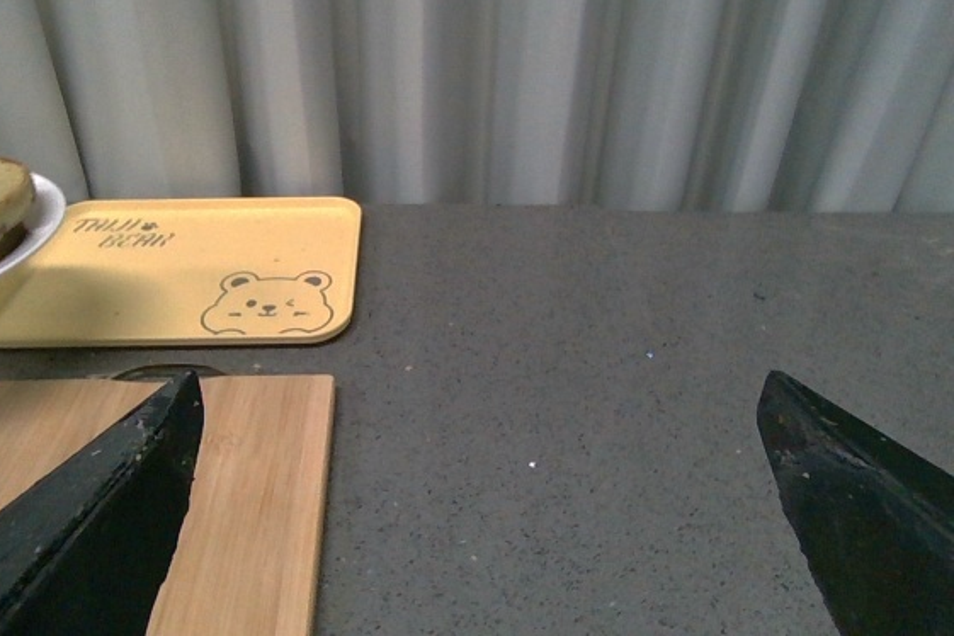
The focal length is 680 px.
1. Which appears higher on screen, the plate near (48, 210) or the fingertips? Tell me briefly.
The plate near (48, 210) is higher in the frame.
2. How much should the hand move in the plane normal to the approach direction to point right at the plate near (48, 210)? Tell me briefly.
Go 25.5 cm to the left and 14.4 cm down.
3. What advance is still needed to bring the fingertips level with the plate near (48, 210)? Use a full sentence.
Only counting the approach direction, the plate near (48, 210) is forward of the fingertip plane by 32.8 cm.
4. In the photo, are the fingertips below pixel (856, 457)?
No.
